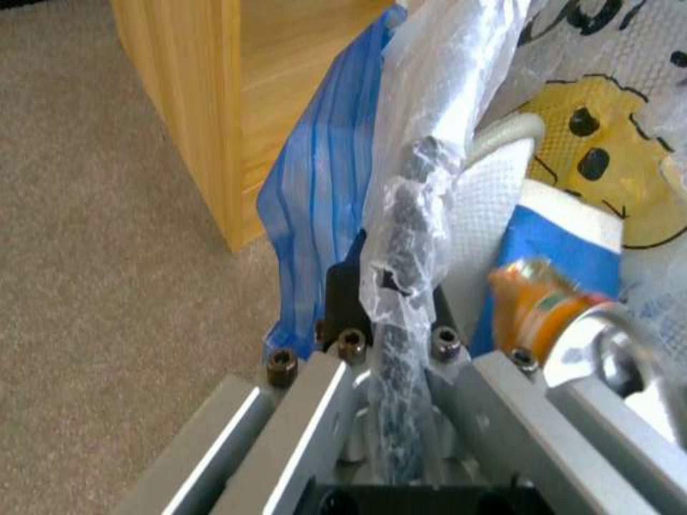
Operator: Report the depth value at the point at (109, 420). No need to be exact. Say it as you would aloud.
Robot: Thirty-six centimetres
Operator: Work out how far the point at (144, 234) is from the camera's viewpoint. No need to be exact. Say it as you would aloud.
Robot: Forty-six centimetres
Operator: does the point at (100, 474) sit closer to the lens than the point at (134, 173) does
(yes/no)
Robot: Yes
Operator: Guess how far the point at (213, 377) is from the lens. No need to be exact. Say it as you would aloud.
Robot: Forty-one centimetres
Operator: I need the actual distance from the point at (134, 173) to the point at (213, 377), not the on-screen one. No need to be exact. Say it as you would aloud.
Robot: Twenty-six centimetres
